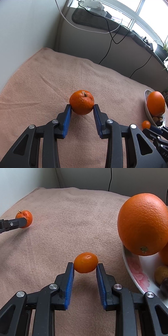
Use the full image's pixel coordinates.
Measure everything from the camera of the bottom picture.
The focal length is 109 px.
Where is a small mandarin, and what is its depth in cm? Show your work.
Pixel: (86, 262)
Edges: (73, 263), (98, 261)
Size in pixels = sqrt((98 - 73)^2 + (263 - 261)^2) = 25 px
Actual size ≈ 2.8 cm
Distance from the camera = focal length * actual size / size in pixels = 109 * 2.8 / 25 = 12.2 cm
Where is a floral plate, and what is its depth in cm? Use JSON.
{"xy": [134, 268], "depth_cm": 10.9}
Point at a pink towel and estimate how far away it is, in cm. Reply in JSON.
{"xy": [65, 212], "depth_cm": 24.0}
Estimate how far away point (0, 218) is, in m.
0.277
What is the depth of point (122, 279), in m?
0.127
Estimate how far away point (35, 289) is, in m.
0.131
